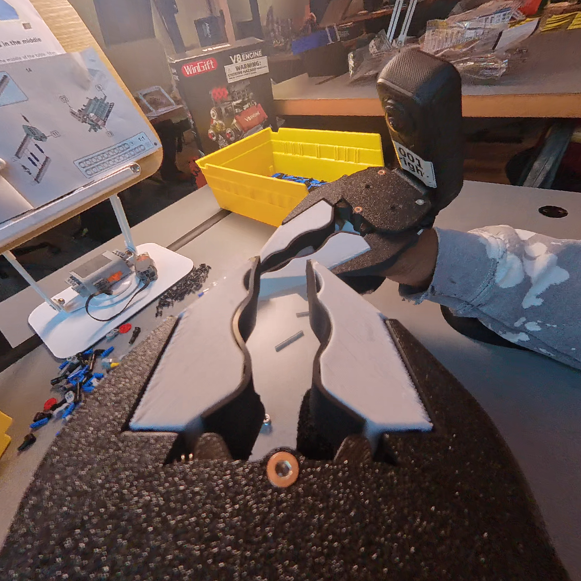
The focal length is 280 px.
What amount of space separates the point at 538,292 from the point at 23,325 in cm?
64.3

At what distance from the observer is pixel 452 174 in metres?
0.197

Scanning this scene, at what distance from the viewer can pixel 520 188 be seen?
502 millimetres

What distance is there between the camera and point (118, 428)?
0.203 ft

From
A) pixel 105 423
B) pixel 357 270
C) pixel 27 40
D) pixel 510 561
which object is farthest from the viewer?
pixel 27 40

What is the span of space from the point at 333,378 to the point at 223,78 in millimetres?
693

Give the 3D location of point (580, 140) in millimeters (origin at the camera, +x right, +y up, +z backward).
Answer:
(495, 256, -483)

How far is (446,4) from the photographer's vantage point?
113.9cm

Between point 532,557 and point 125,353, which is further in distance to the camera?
point 125,353

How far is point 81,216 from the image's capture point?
178.2cm

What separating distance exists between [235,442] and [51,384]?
247 mm

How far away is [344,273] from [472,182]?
0.505 meters

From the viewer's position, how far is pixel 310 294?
0.130 m

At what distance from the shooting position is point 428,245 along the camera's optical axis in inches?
9.19

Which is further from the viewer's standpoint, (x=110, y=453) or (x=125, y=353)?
(x=125, y=353)

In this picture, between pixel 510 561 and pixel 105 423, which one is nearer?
pixel 510 561

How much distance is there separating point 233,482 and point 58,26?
524 mm

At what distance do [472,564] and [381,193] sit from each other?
0.702 ft

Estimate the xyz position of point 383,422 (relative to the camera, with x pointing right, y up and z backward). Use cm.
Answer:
(2.1, -3.0, -6.4)

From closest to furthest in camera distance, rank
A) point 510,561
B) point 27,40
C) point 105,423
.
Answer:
point 510,561 → point 105,423 → point 27,40

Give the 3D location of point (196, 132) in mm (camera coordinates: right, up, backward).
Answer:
(-205, 345, -611)

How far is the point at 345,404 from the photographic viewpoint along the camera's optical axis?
68 millimetres

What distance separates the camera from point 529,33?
1.514 feet
